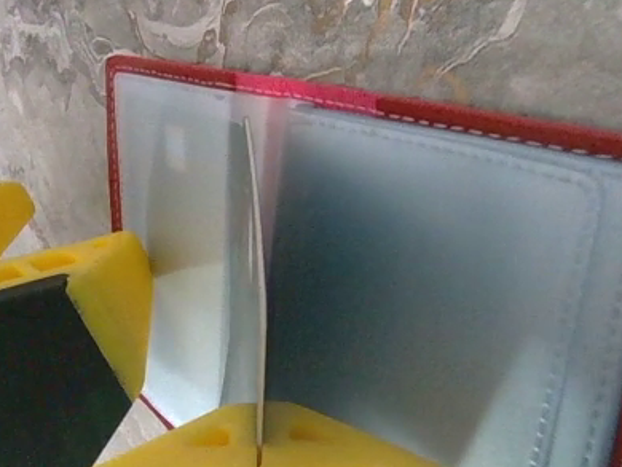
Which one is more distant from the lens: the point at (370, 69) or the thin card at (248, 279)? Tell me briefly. The thin card at (248, 279) is deeper.
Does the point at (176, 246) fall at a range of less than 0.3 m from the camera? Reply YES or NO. YES
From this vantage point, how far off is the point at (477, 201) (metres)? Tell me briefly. I'd say 0.091 m.
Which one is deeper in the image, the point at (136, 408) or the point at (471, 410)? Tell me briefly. I think the point at (136, 408).
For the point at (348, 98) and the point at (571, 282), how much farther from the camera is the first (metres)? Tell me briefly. Around 0.026 m, I think.
